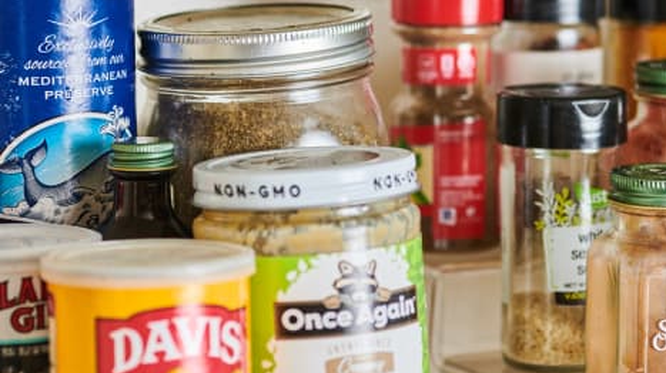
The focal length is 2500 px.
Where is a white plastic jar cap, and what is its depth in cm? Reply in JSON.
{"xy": [303, 178], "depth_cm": 82.1}
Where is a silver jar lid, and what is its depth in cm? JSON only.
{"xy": [257, 40], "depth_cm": 88.0}
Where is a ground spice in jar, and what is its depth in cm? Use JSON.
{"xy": [663, 329], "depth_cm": 89.8}
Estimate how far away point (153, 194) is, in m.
0.880
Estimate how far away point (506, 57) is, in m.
1.093
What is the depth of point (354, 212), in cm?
83.4
